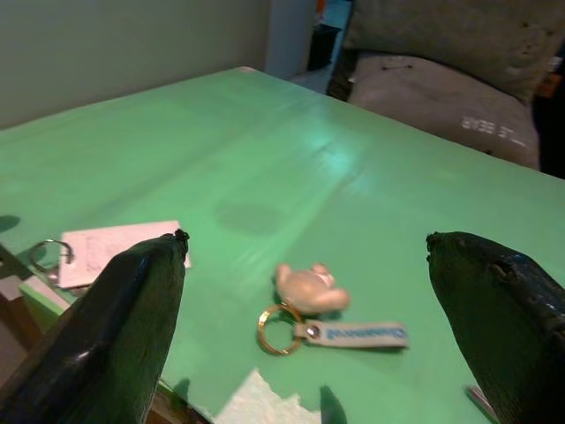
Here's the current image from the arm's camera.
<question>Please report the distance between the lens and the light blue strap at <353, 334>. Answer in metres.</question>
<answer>From the lens, the light blue strap at <353, 334> is about 0.232 m away.</answer>
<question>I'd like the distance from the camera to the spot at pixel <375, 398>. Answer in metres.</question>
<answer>Relative to the camera, the spot at pixel <375, 398> sits at a depth of 0.209 m.</answer>
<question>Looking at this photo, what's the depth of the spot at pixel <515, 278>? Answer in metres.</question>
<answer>Measured from the camera, the spot at pixel <515, 278> is 0.070 m away.</answer>
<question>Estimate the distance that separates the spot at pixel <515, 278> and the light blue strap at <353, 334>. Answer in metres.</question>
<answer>The 3D distance between the spot at pixel <515, 278> and the light blue strap at <353, 334> comes to 0.175 m.</answer>
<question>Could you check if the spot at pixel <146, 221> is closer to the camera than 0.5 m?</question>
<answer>yep</answer>
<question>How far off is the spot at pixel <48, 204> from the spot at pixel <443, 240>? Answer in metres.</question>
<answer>The Euclidean distance from the spot at pixel <443, 240> to the spot at pixel <48, 204> measures 0.309 m.</answer>
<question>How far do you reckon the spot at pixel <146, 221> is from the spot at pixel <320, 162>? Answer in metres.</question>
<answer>Straight-line distance, the spot at pixel <146, 221> to the spot at pixel <320, 162>: 0.213 m.</answer>
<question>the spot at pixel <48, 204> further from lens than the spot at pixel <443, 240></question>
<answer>yep</answer>
